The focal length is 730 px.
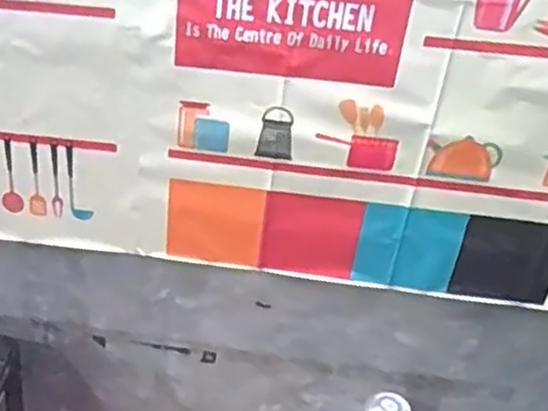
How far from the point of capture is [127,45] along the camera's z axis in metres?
0.71

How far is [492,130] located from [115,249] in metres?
0.42

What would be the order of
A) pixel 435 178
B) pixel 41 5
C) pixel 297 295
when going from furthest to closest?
pixel 297 295 → pixel 435 178 → pixel 41 5

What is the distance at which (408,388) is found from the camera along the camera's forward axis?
0.91m

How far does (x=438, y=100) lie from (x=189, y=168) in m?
0.26

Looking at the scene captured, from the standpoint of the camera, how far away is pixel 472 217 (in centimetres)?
79.7

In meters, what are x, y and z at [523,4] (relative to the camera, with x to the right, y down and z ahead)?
(0.212, -0.173, 0.684)

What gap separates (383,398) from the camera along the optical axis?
81.9 cm

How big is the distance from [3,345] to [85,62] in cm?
35.2

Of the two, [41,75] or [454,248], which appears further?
[454,248]

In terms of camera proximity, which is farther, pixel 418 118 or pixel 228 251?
pixel 228 251

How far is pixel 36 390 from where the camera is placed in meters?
0.94

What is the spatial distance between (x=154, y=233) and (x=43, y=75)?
0.701 ft

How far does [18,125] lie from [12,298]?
0.24 meters

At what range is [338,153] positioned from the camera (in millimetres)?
762

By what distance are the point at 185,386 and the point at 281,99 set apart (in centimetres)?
41.6

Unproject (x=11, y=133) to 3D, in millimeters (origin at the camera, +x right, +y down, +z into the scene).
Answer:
(-287, -80, 771)

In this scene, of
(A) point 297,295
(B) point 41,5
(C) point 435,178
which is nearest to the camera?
(B) point 41,5

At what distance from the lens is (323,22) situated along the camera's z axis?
69.4cm

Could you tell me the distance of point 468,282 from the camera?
82.4 centimetres

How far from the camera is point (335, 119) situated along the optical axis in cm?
74.4

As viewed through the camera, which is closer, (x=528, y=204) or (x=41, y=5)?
(x=41, y=5)

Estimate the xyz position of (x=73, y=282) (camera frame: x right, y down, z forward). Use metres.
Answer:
(-0.245, 0.093, 0.859)
